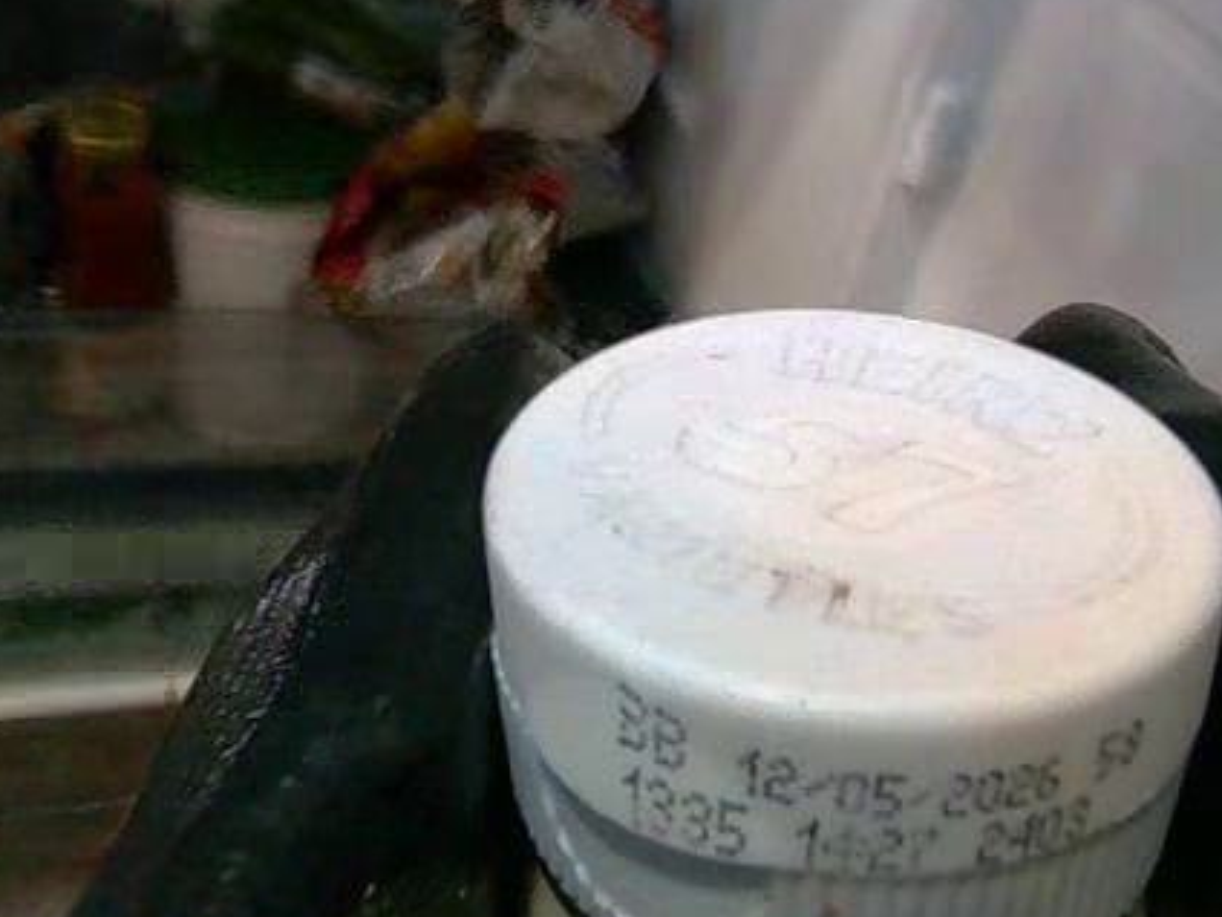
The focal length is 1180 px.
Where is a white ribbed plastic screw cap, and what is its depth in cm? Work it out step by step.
Location: (863, 592)
Edge pixels: (497, 653), (1214, 653)
Size in pixels = 1214 - 497 = 717 px
Actual size ≈ 3.5 cm
Depth = focal length * actual size / size in pixels = 1180 * 3.5 / 717 = 5.8 cm
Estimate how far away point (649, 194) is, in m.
0.596
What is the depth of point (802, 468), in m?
0.064
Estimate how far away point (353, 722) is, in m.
0.054
